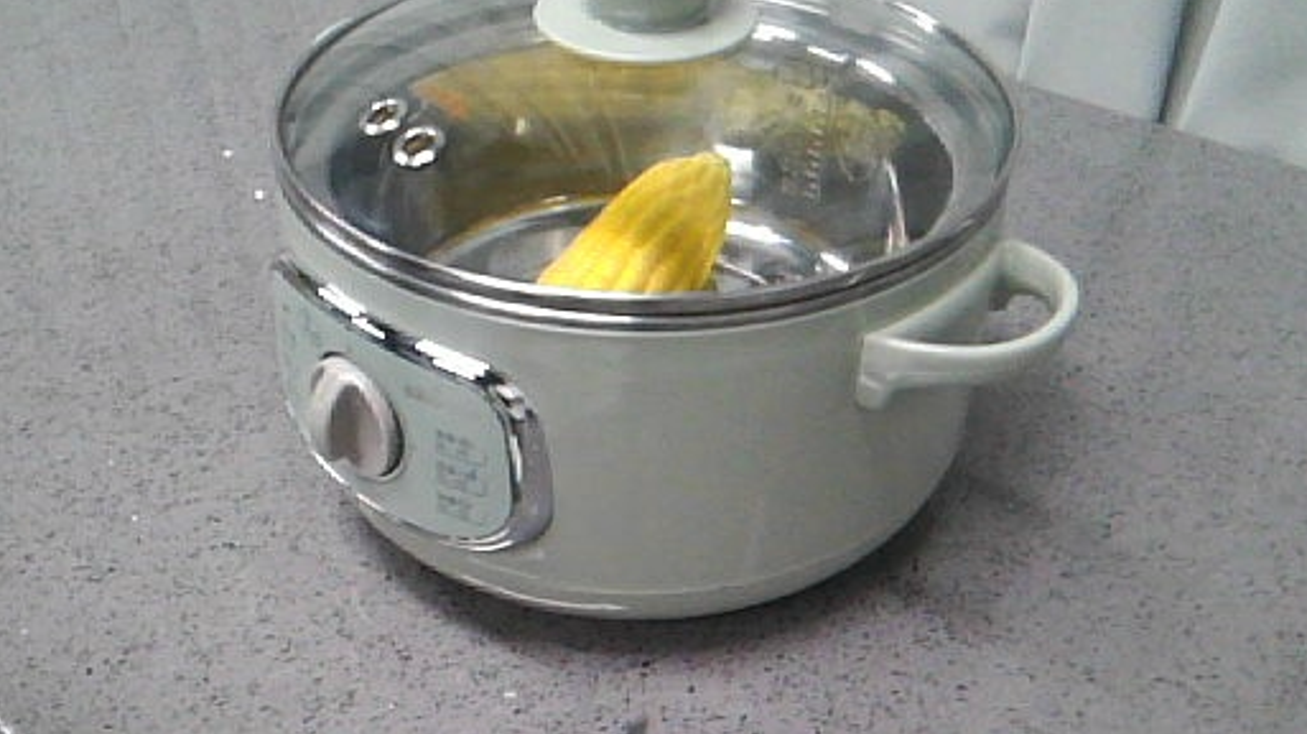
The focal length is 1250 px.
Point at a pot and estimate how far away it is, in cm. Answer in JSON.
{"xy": [653, 378], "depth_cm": 33.9}
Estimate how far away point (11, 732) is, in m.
0.401
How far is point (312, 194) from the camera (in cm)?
37.4
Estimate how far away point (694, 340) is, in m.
0.332
